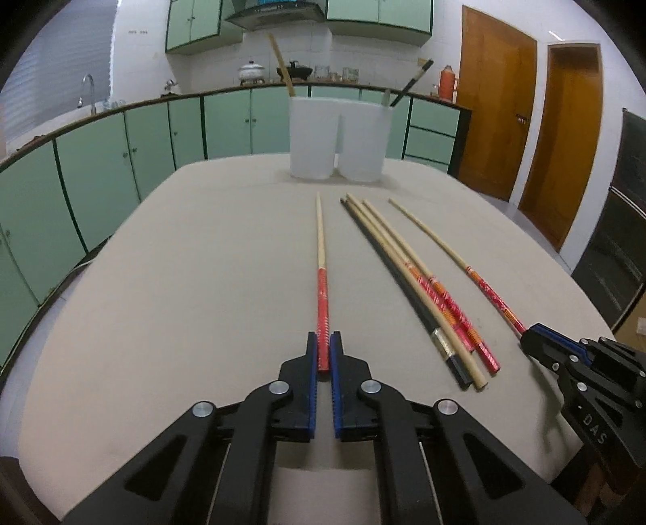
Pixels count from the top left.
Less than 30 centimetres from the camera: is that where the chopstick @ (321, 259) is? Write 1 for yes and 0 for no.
1
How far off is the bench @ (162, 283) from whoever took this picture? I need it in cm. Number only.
16.1
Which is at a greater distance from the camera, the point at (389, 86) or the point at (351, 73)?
point at (389, 86)
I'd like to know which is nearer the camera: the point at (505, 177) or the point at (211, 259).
point at (211, 259)
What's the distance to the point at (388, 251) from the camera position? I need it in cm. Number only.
20.0
